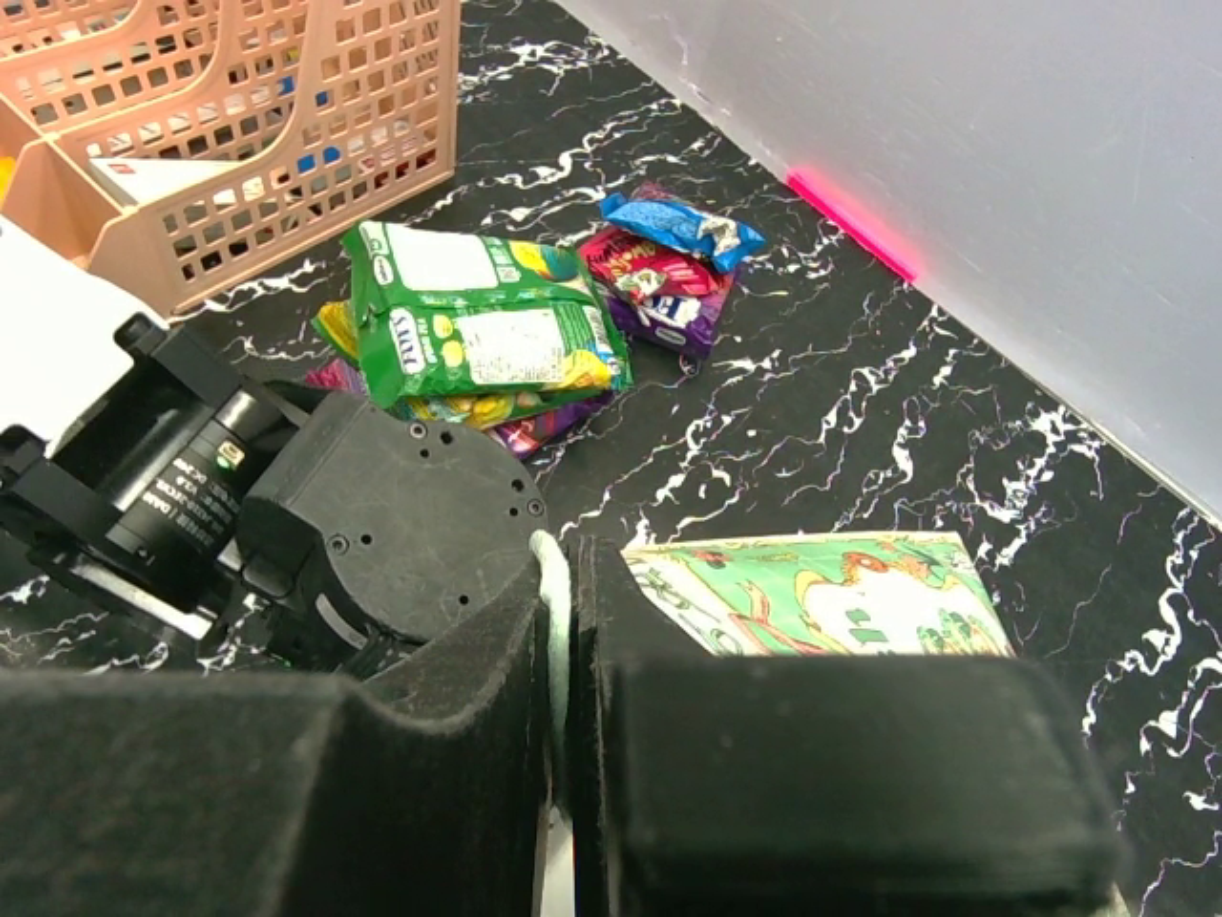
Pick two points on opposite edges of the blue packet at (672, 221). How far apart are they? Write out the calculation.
Real size ≈ 11.4 cm
Edges: (613, 195), (749, 255)
Size in pixels = sqrt((749 - 613)^2 + (255 - 195)^2) = 149 px
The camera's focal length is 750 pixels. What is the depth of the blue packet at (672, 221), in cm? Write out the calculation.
Distance from the camera = focal length * real size / size in pixels = 750 * 11.4 / 149 = 57.4 cm
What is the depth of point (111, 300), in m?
0.204
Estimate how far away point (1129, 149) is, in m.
0.540
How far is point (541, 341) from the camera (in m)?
0.444
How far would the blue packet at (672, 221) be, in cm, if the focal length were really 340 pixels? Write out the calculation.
Distance from the camera = focal length * real size / size in pixels = 340 * 11.4 / 149 = 26.0 cm
